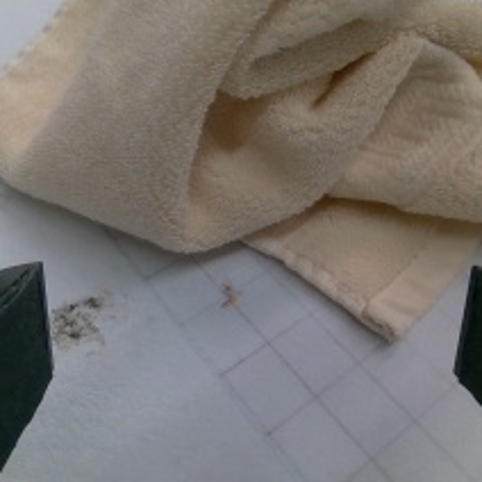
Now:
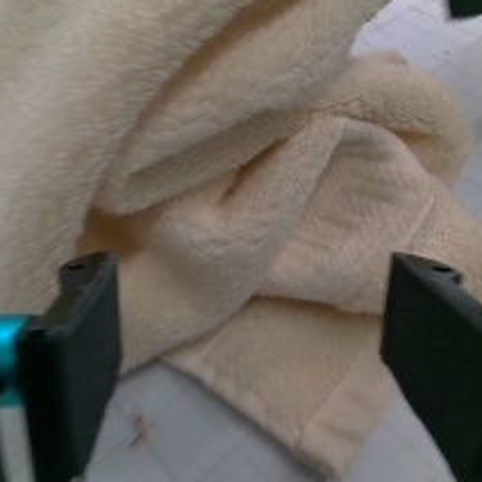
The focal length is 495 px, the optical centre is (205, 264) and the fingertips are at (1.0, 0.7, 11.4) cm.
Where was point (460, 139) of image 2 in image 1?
out of view
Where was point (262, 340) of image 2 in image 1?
[336, 234]
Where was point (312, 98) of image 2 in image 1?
[400, 15]
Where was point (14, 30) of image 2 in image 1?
out of view
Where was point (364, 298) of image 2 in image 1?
[428, 197]
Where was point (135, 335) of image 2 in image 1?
[235, 210]
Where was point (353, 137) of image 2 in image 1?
[429, 58]
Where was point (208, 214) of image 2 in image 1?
[304, 111]
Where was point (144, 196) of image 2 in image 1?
[259, 84]
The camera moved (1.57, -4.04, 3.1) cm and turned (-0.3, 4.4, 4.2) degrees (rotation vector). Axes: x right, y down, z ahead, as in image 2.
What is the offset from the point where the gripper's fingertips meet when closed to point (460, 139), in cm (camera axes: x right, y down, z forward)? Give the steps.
Match in image 1: out of view, so can't triangulate
Depth ≈ 15.8 cm
Right of the camera = (x − centre x) × depth ÷ focal length = (460 − 205) × 15.8 ÷ 495 = 8.1 cm
Down from the camera = (y − centre y) × depth ÷ focal length = (139 − 264) × 15.8 ÷ 495 = -4.0 cm
From the fingertips = (right, down, depth) − fingertips = (8.1, -4.0, 15.8) − (1.0, 0.7, 11.4) = (7.1, -4.7, 4.4) cm
Between the fingers? no
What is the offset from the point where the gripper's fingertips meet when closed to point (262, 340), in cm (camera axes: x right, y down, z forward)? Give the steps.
Match in image 1: (336, 234)
Lens distortion: small
With the camera's turn undone = (336, 234) rotated by (0.3, -4.4, -4.2) degrees = (294, 224)
Parallax in y = 224 − 340 = -116 px
Pixels from centre = 224 − 264 = -40 px
Depth = (focal length × move down − pixels from centre × move ahead) ÷ parallax = (495 × (-4.04) − (-40) × 3.1) ÷ (-116) = (-1999.8 − (-124)) ÷ (-116) = -1875.8 ÷ (-116) = 16.2 cm
Right of the camera = (x − centre x) × depth ÷ focal length = (262 − 205) × 16.2 ÷ 495 = 1.9 cm
Down from the camera = (y − centre y) × depth ÷ focal length = (340 − 264) × 16.2 ÷ 495 = 2.5 cm
From the fingertips = (right, down, depth) − fingertips = (1.9, 2.5, 16.2) − (1.0, 0.7, 11.4) = (0.9, 1.8, 4.8) cm
Between the fingers? no
